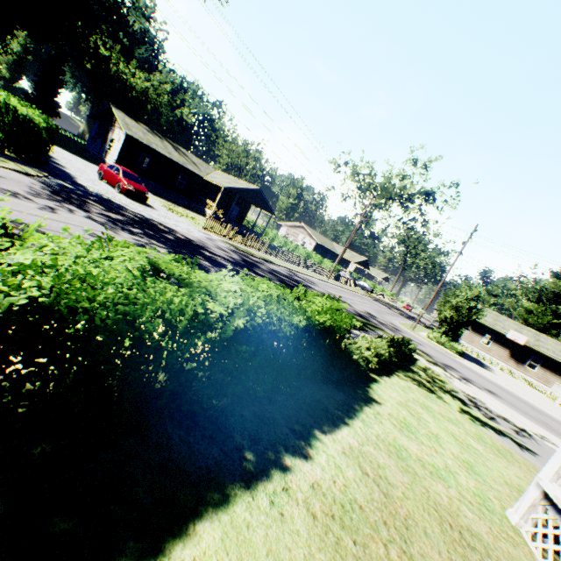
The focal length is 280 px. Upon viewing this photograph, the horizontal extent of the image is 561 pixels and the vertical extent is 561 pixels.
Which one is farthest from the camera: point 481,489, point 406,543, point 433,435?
point 433,435

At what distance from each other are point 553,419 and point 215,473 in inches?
1033

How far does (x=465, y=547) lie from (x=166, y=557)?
13.7 feet

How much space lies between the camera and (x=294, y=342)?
4.71 metres

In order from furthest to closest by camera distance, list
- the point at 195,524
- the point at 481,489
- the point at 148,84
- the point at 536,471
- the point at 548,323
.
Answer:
1. the point at 148,84
2. the point at 548,323
3. the point at 536,471
4. the point at 481,489
5. the point at 195,524

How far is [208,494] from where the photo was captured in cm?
288

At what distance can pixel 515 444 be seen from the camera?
962 cm

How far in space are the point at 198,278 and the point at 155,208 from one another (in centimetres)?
2070

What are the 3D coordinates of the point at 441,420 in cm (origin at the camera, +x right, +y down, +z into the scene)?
(477, 414, 831)

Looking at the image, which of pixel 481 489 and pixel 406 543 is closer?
pixel 406 543

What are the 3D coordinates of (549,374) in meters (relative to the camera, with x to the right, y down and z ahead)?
(31.43, 11.02, 32.81)

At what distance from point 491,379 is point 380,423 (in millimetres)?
23359

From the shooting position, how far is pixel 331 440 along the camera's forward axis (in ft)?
15.6

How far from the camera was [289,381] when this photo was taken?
527cm

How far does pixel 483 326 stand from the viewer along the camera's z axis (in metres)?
37.0

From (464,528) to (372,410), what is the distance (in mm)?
2526

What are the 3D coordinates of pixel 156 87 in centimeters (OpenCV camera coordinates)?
(-2344, -3652, 5300)

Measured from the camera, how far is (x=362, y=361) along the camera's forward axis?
809 centimetres

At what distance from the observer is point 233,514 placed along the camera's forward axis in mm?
2814

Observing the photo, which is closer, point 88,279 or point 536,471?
point 88,279

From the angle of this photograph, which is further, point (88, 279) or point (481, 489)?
point (481, 489)

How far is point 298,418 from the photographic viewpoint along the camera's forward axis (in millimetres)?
4891

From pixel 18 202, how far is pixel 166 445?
8.97 m
